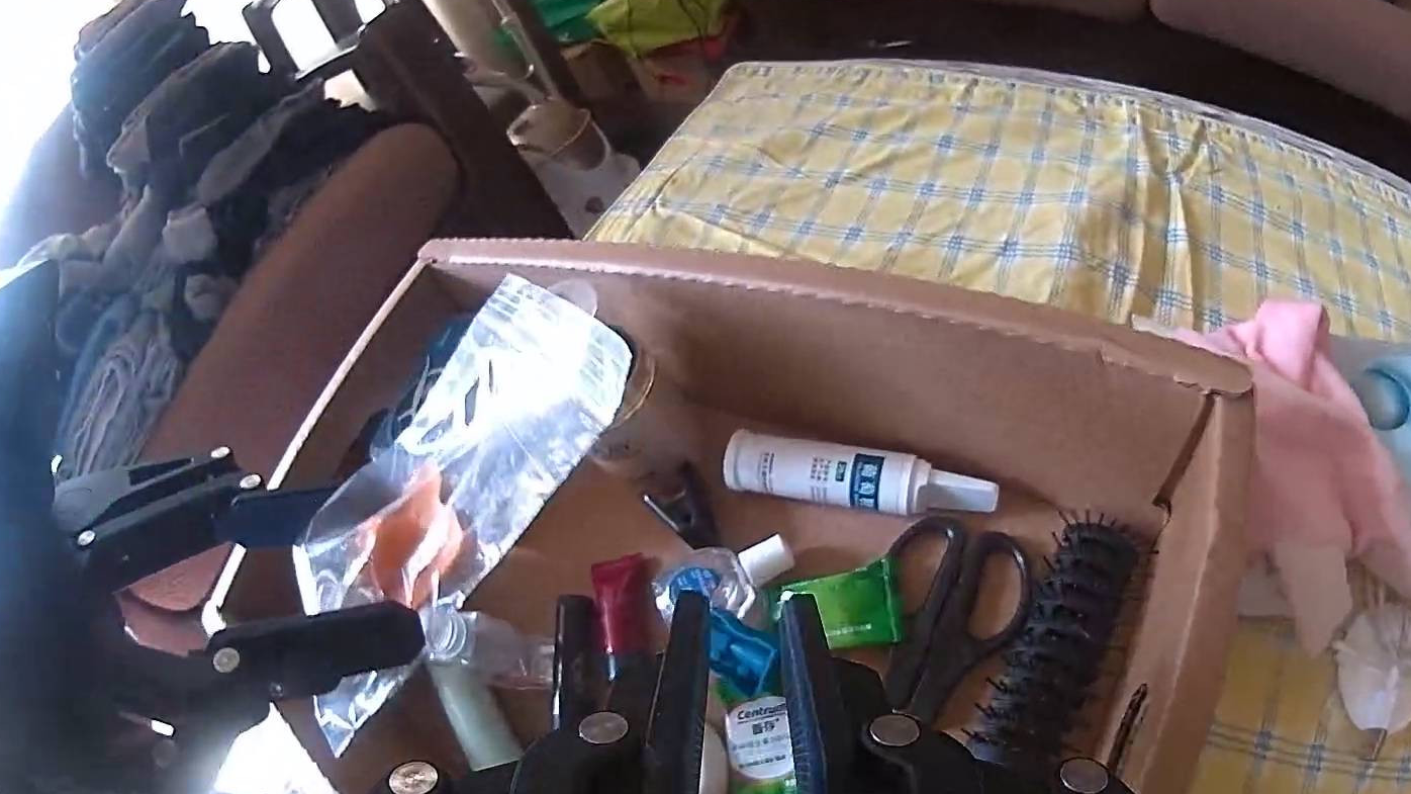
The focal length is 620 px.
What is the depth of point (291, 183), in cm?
61.9
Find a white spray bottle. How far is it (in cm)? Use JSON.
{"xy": [843, 472], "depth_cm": 22.6}
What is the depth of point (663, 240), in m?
0.36
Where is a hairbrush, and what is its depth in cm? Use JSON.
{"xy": [1067, 625], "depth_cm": 18.3}
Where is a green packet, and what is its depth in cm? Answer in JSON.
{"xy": [843, 601], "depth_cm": 21.5}
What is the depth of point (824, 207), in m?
0.34
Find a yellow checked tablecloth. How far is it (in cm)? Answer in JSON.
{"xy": [1056, 179], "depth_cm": 29.1}
